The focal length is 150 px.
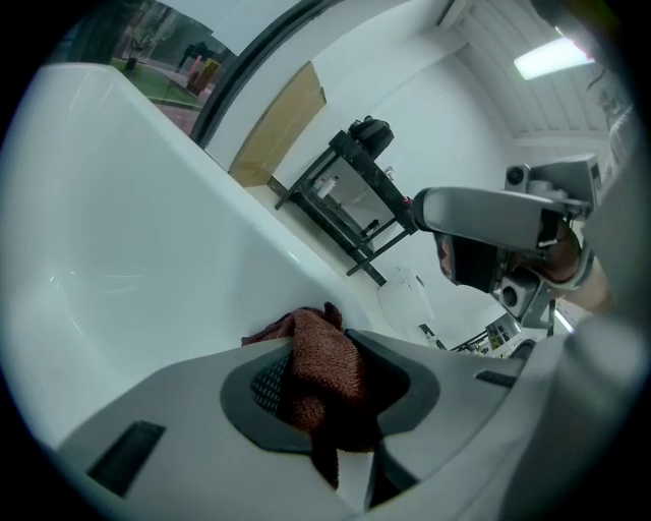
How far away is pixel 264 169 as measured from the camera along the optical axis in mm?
1172

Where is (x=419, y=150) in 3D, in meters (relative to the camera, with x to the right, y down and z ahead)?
(0.933, -1.109, 1.227)

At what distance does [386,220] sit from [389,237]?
0.708ft

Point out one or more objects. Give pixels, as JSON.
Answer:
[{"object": "reddish-brown cloth", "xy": [323, 367]}]

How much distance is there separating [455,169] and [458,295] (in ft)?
5.907

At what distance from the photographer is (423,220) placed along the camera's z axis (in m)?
0.079

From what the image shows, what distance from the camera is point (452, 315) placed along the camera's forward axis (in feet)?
6.976

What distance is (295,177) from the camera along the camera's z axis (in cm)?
136.9

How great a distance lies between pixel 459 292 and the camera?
6.240 feet

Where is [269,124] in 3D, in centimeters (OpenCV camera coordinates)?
(-37.2, -86.3, 76.3)

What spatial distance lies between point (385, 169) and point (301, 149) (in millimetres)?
837

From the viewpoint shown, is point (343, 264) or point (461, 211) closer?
point (461, 211)

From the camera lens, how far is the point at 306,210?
1689 millimetres

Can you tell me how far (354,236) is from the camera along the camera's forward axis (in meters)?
1.304

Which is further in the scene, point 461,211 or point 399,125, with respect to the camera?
point 399,125

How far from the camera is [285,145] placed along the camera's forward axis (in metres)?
1.117

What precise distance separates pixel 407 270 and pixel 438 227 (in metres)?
1.788

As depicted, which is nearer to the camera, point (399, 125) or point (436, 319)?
point (399, 125)
